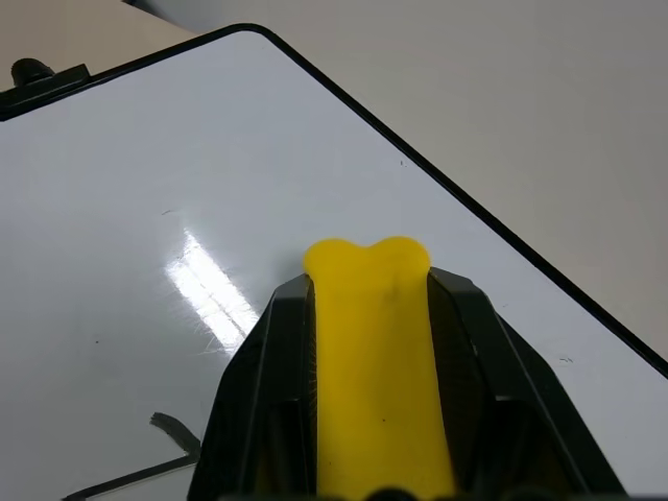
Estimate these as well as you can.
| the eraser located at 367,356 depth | 8.9 cm |
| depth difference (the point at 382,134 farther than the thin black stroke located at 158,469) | 4.0 cm |
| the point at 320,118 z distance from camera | 13.7 cm |
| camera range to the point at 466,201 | 12.5 cm |
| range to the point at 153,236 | 11.8 cm |
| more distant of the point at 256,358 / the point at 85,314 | The point at 85,314 |
